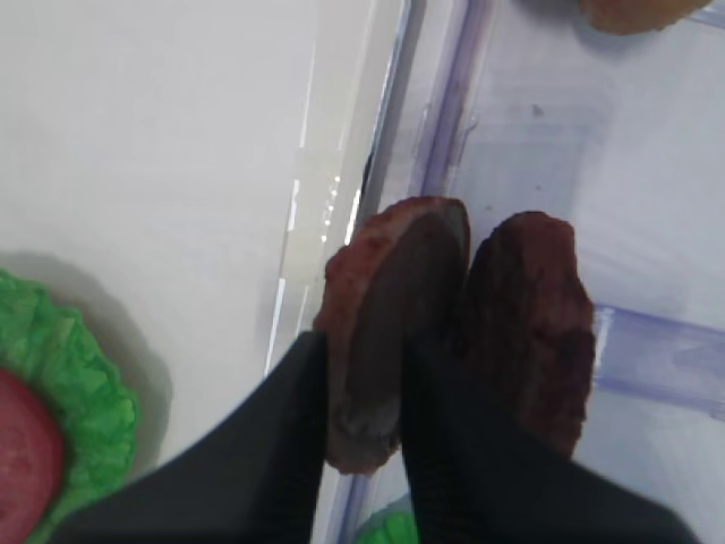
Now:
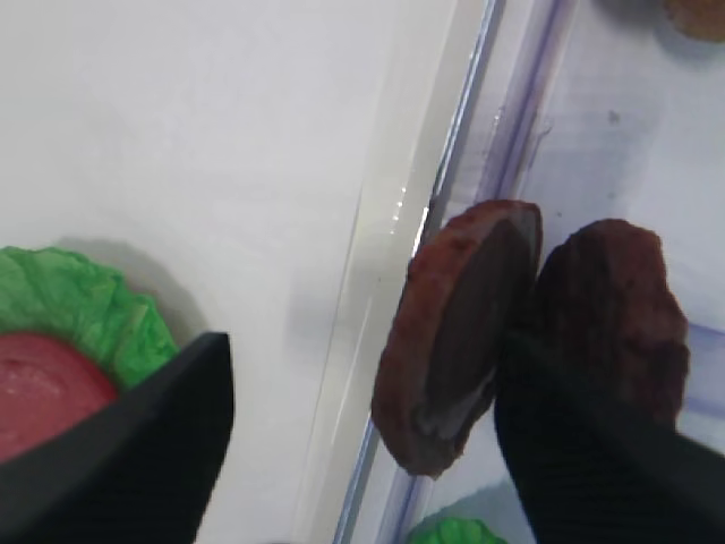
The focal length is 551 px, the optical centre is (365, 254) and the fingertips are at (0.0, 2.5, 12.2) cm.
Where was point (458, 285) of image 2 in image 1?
[373, 283]
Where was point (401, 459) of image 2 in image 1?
[330, 459]
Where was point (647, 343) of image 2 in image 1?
[554, 332]
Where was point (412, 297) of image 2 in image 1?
[330, 297]
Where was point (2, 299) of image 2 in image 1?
out of view
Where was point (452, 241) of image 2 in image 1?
[367, 241]
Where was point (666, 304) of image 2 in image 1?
[574, 292]
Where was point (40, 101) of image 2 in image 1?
out of view
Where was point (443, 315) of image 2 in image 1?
[359, 315]
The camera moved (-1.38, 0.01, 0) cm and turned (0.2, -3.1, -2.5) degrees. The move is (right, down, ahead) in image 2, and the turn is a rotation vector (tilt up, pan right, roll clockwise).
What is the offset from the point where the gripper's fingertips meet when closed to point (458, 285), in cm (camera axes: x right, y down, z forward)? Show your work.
In image 1: (373, 283)
Lens distortion: small
With the camera's turn undone = (373, 283) rotated by (-0.2, 3.1, 2.5) degrees = (402, 286)
Disparity in x = 402 − 458 = -56 px
Pixels from centre = 402 − 365 = 37 px
Depth = (focal length × move right − pixels from centre × move ahead) / disparity = (551 × (-1.38) − 37 × 0) / (-56) = (-760.38 − 0) / (-56) = -760.38 / (-56) = 13.6 cm
Right of the camera = (x − centre x) × depth / focal length = (458 − 365) × 13.6 / 551 = 2.3 cm
Down from the camera = (y − centre y) × depth / focal length = (285 − 254) × 13.6 / 551 = 0.8 cm
Offset = (right, down, depth) − fingertips = (2.3, 0.8, 13.6) − (0.0, 2.5, 12.2) = (2.3, -1.7, 1.4) cm
Between the fingers? no
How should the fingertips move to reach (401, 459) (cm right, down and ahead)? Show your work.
In image 1: (330, 459)
Lens distortion: small
With the camera's turn undone = (330, 459) rotated by (-0.2, 3.1, 2.5) degrees = (351, 460)
Disparity in x = 351 − 401 = -50 px
Pixels from centre = 351 − 365 = -14 px
Depth = (focal length × move right − pixels from centre × move ahead) / disparity = (551 × (-1.38) − (-14) × 0) / (-50) = (-760.38 − 0) / (-50) = -760.38 / (-50) = 15.2 cm
Right of the camera = (x − centre x) × depth / focal length = (401 − 365) × 15.2 / 551 = 1.0 cm
Down from the camera = (y − centre y) × depth / focal length = (459 − 254) × 15.2 / 551 = 5.7 cm
Offset = (right, down, depth) − fingertips = (1.0, 5.7, 15.2) − (0.0, 2.5, 12.2) = (1.0, 3.2, 3.0) cm
Between the fingers? no
